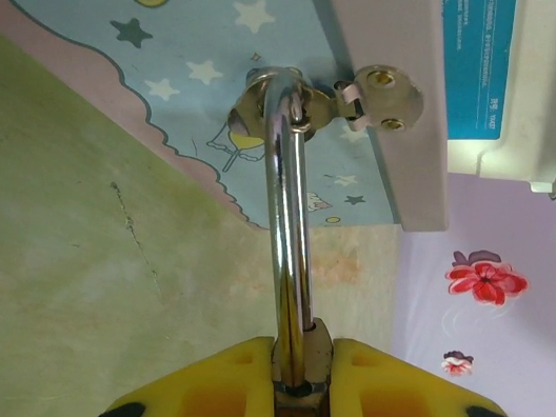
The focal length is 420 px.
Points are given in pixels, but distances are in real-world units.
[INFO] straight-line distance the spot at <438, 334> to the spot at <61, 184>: 65.7 cm
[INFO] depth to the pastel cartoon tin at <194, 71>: 8.0 cm
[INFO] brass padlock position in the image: <300, 363>
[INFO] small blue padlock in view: no
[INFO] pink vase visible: no
